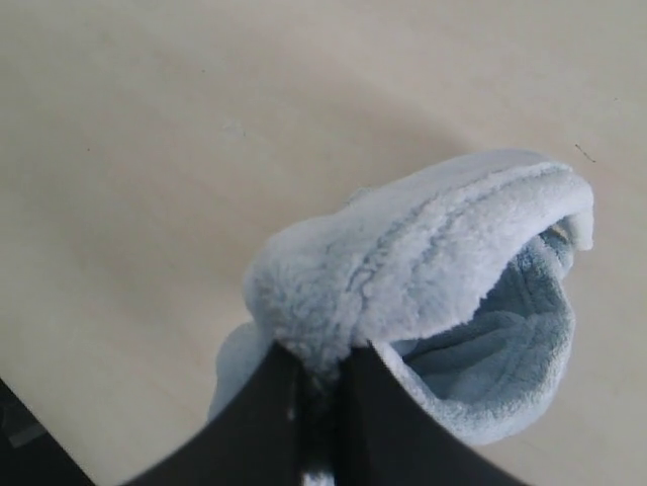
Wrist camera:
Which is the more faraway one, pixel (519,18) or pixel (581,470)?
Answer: pixel (519,18)
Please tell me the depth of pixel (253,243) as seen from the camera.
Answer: around 444 mm
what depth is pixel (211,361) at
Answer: around 416 mm
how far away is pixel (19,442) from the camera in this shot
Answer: around 419 mm
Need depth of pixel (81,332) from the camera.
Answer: around 436 mm
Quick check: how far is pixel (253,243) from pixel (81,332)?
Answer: around 167 mm
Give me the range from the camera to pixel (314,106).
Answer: around 487 mm
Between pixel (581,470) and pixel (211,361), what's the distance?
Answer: around 290 mm
